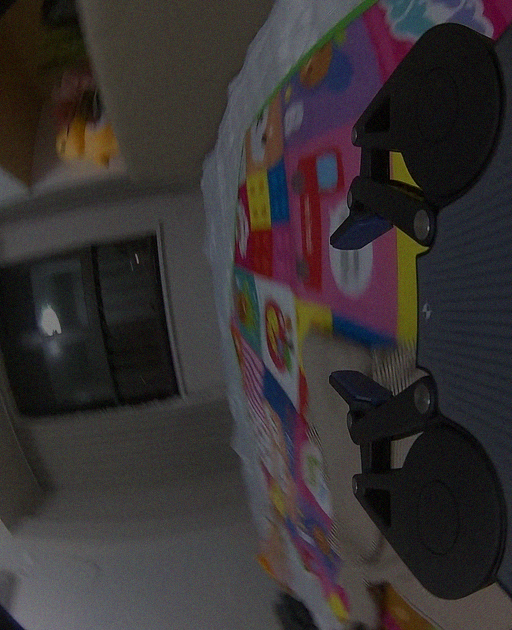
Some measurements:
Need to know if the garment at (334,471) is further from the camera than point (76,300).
No.
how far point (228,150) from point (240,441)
111.7 cm.
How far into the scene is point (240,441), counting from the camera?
119.5 cm.
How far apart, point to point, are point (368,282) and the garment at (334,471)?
20.7 cm.
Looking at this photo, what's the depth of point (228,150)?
66.5 cm.
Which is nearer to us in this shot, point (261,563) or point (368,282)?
Point (368,282).
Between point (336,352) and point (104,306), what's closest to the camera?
Point (336,352).
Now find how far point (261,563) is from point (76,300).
210.0 cm.
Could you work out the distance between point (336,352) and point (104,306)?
218.9 cm.
